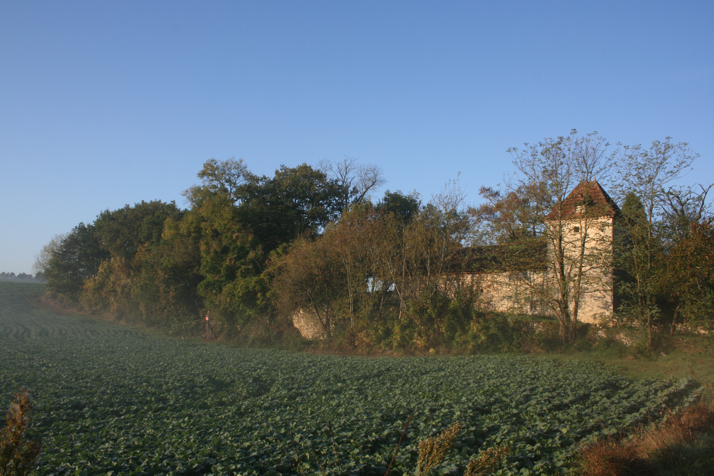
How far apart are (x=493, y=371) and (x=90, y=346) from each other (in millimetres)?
23892

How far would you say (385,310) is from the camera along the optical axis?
24.8 metres

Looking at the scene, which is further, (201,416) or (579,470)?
(201,416)

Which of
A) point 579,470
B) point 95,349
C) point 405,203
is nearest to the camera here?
point 579,470

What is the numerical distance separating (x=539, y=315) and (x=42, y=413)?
2265 cm

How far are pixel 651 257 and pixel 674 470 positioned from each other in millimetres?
14140

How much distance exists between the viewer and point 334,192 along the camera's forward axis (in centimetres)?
3775

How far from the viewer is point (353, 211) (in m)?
25.7

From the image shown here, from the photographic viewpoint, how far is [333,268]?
25.5 m

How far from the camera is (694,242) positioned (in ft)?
49.0

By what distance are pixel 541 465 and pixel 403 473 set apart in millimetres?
2172

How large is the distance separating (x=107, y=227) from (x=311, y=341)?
35974mm

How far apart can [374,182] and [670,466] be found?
34.4m

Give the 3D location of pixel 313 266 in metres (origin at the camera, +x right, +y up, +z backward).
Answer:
(-2.78, -1.83, -25.09)

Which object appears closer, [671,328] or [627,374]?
[627,374]

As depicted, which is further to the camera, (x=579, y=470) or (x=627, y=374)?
(x=627, y=374)

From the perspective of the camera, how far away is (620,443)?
6.87m

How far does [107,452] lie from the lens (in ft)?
22.1

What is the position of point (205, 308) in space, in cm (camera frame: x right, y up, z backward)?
(-1289, -606, -3322)

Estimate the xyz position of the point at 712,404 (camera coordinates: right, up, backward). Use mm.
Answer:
(7920, -3715, -8680)

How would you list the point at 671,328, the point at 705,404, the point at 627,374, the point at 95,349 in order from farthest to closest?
the point at 95,349
the point at 671,328
the point at 627,374
the point at 705,404

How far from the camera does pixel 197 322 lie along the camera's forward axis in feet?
111

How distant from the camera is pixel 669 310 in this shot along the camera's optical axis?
18.3 metres
